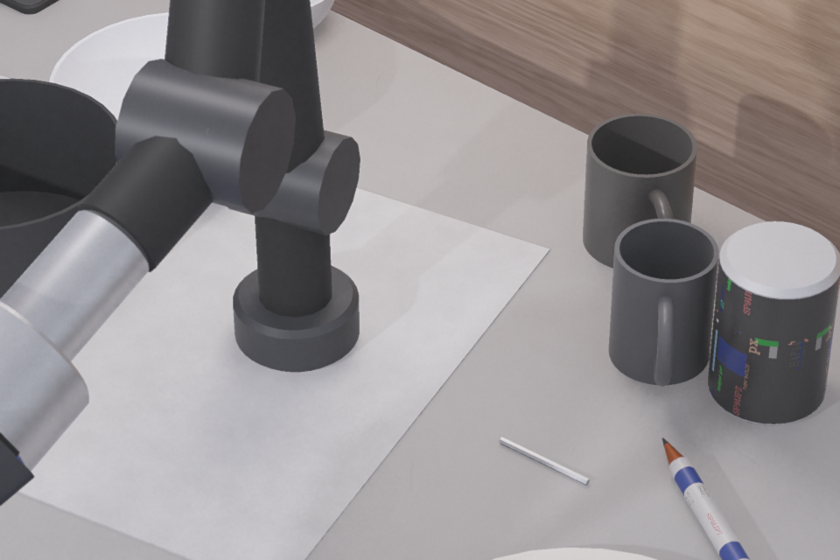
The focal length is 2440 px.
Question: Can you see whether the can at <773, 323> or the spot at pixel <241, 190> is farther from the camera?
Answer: The can at <773, 323>

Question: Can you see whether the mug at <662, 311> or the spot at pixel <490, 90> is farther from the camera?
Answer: The spot at pixel <490, 90>

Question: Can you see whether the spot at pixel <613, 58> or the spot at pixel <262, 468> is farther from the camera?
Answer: The spot at pixel <613, 58>

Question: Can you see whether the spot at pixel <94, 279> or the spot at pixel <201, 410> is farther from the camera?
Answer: The spot at pixel <201, 410>

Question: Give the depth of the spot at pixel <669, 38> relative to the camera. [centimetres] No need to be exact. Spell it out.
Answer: One hundred eighty-one centimetres

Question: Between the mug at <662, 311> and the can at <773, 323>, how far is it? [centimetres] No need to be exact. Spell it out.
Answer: Seven centimetres

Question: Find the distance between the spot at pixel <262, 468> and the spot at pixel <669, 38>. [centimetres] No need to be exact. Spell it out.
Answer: Fifty-two centimetres

